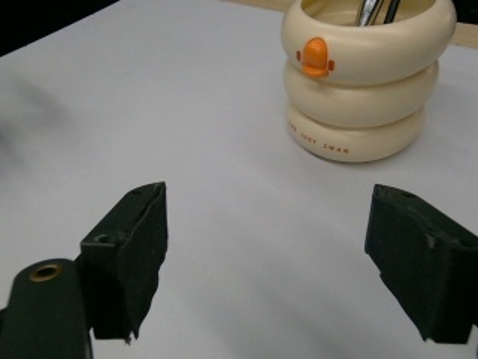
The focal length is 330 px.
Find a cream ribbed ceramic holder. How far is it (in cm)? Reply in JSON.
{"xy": [362, 71], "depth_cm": 17.9}
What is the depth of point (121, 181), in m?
0.268
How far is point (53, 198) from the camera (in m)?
0.270
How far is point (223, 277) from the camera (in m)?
0.195
